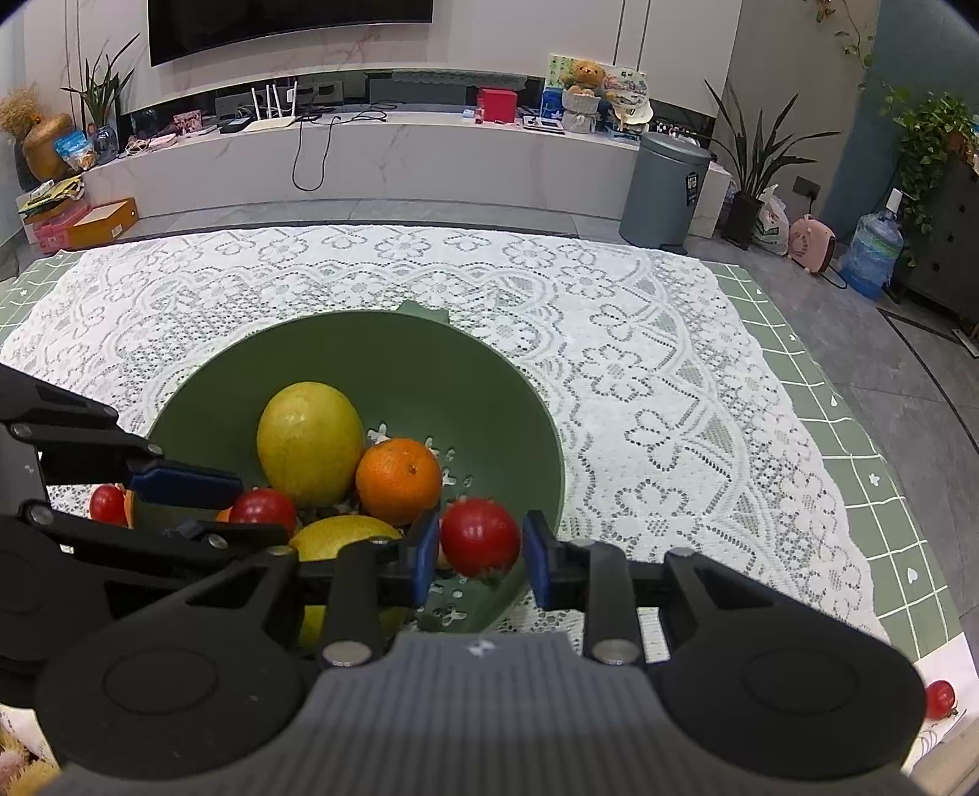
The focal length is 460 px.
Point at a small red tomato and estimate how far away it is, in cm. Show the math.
Position in the image: (481, 537)
Edges: (480, 498), (480, 574)
Apparent span = 574 - 498 = 76 px
True span ≈ 2.4 cm
Depth = focal length × true span / apparent span = 460 × 2.4 / 76 = 14.5 cm
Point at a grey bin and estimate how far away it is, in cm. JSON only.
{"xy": [671, 167], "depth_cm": 122.5}
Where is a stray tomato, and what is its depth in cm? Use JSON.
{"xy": [267, 507], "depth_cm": 17.5}
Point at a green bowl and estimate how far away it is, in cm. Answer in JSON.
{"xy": [416, 377], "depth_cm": 25.9}
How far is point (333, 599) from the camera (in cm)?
7.2
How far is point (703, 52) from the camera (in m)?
1.25
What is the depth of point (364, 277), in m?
0.42
